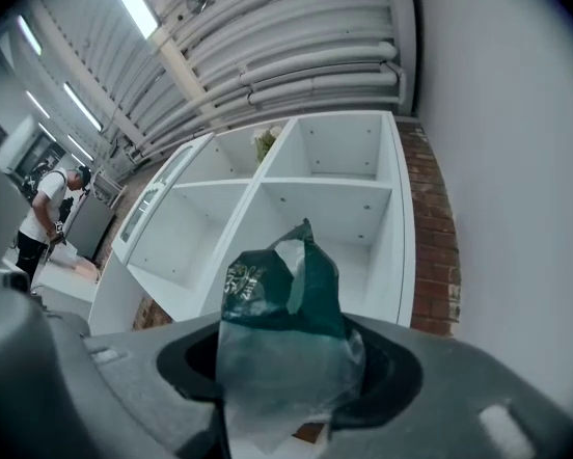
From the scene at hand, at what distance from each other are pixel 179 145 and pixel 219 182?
7.092 ft

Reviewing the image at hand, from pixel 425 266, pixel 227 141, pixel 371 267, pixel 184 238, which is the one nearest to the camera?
pixel 371 267

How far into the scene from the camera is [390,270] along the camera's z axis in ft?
0.622

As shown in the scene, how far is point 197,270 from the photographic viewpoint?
59.0 cm

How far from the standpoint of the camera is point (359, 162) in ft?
1.760

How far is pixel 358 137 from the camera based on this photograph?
0.455 meters

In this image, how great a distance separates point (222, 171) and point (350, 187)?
2.286ft

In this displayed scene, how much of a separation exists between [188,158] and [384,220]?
0.744m

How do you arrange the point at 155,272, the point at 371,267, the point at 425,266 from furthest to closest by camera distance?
the point at 155,272
the point at 425,266
the point at 371,267

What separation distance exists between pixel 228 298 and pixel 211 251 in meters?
0.609

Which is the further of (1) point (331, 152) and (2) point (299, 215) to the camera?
(1) point (331, 152)

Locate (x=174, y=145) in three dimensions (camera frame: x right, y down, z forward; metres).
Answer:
(-1.559, -1.172, 1.779)

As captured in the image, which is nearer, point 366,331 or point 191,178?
point 366,331

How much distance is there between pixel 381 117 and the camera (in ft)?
1.216

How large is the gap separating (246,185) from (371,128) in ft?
1.395

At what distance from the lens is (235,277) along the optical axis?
84mm

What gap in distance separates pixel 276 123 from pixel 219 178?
15.77 inches

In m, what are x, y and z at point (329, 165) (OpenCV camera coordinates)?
(0.174, -0.260, 0.600)

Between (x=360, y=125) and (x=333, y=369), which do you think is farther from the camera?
(x=360, y=125)

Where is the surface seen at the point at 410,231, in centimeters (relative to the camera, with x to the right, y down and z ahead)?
(17.9, 0.2, 19.1)

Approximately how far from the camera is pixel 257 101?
1027 millimetres

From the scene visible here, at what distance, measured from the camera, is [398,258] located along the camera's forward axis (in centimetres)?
18.2

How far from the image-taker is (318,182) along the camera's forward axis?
0.937 ft
